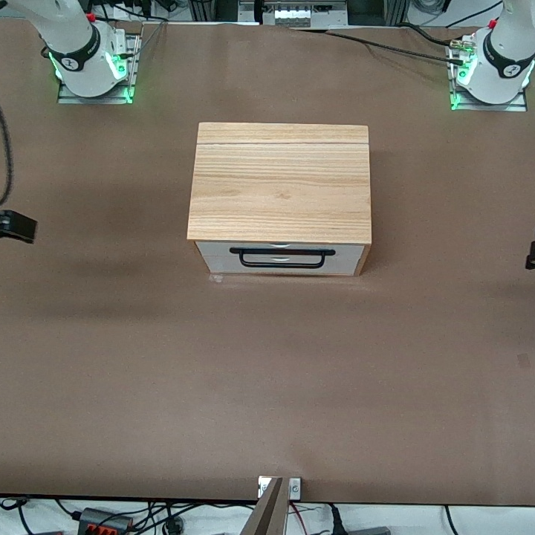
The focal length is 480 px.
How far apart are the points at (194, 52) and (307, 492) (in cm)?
112.6
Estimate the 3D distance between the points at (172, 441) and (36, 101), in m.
0.936
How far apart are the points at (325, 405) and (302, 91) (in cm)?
79.0
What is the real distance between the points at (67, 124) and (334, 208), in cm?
77.2
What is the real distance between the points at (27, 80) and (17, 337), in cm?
69.4
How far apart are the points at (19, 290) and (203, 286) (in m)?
0.416
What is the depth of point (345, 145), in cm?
97.2
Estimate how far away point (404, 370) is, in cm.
104.0
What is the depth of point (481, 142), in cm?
121.7
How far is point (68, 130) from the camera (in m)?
1.238
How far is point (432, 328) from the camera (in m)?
1.069
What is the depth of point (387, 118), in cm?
124.3
